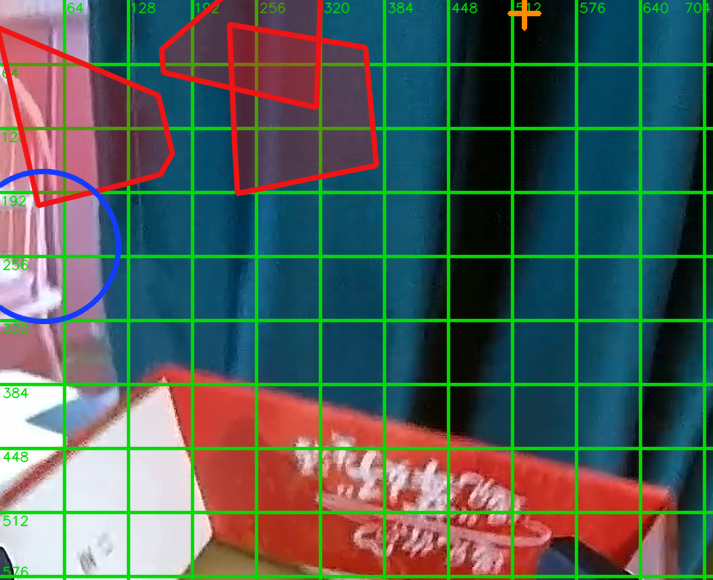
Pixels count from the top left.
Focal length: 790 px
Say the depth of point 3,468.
0.562 m
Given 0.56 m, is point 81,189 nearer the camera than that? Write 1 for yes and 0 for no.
0
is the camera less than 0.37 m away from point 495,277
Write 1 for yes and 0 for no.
0
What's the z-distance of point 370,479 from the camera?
0.446 m
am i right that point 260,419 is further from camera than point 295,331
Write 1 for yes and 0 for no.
0
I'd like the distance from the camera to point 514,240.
0.507 m
